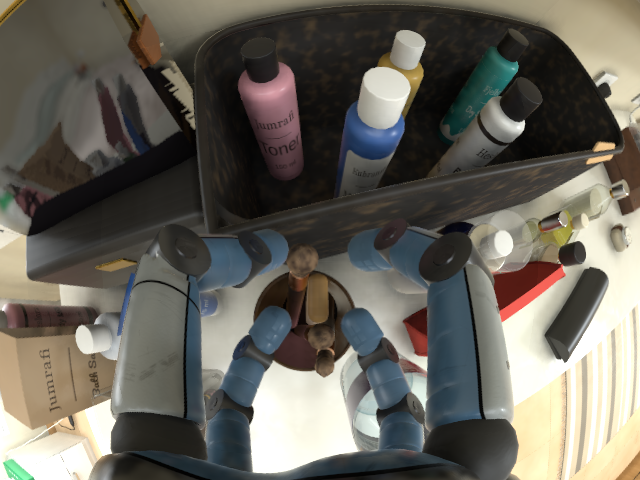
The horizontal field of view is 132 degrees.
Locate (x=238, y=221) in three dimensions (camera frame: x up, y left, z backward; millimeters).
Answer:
(10, 45, -148)

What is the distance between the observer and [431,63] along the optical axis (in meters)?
0.272

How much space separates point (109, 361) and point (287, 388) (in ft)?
0.735

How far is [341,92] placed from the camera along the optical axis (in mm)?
305

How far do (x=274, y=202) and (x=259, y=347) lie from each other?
0.243 metres

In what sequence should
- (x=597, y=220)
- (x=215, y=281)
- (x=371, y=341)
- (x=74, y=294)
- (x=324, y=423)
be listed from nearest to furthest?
(x=215, y=281) < (x=371, y=341) < (x=324, y=423) < (x=74, y=294) < (x=597, y=220)

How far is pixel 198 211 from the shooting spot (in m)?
0.193

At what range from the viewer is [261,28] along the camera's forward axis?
7.41 inches

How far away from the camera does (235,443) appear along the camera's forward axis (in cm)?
8.5

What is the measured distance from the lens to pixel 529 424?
3.160ft

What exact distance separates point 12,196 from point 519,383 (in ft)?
2.084

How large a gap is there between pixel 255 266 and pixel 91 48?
0.473 ft

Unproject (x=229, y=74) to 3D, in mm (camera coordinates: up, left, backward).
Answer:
(159, 87, -225)

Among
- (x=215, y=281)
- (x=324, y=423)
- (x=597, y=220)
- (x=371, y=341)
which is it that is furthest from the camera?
(x=597, y=220)

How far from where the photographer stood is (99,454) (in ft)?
2.972

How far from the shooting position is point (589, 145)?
22.7 centimetres

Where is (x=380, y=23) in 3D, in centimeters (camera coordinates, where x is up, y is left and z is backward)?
(20.7, -5.8, -20.6)

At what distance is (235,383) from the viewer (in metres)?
0.114

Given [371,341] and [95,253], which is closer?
[371,341]

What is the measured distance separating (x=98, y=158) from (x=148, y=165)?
4.2 cm

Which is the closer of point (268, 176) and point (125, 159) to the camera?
point (125, 159)

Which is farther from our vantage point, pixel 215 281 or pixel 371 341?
pixel 371 341

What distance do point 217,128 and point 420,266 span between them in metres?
0.186
